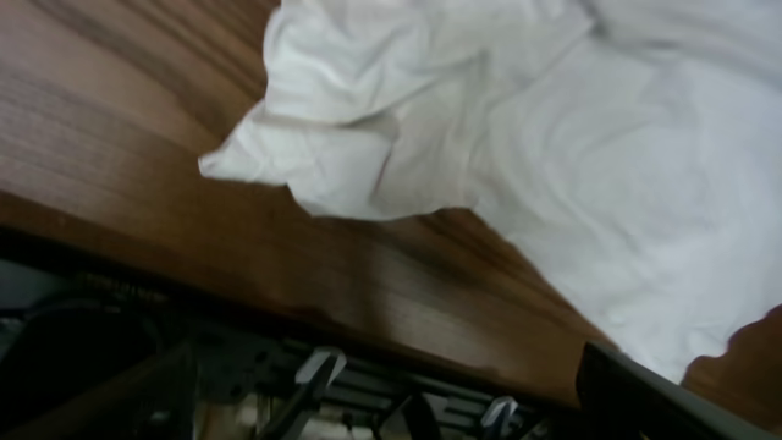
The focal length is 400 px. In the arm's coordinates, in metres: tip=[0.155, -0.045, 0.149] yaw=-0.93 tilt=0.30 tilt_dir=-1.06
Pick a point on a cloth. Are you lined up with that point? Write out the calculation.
Cloth: pixel (571, 116)
Where the gripper would land: (311, 152)
Error right in the picture ~ 0.176 m
Error up in the picture ~ 0.011 m
Picture right, in the arm's axes = (cos(yaw), sin(yaw)) = (cos(-0.93), sin(-0.93)) = (0.598, -0.802)
Picture up, in the arm's axes = (-sin(yaw), cos(yaw)) = (0.802, 0.598)
Move = error right * picture right + error up * picture up = 0.176 * (0.598, -0.802) + 0.011 * (0.802, 0.598) = (0.114, -0.135) m
Goal = tip + move = (0.155, -0.045) + (0.114, -0.135) = (0.269, -0.180) m
Distance to move = sqrt(0.114**2 + (-0.135)**2) = 0.177 m
Lined up (within 0.02 m)? 0.177 >= 0.02, so no
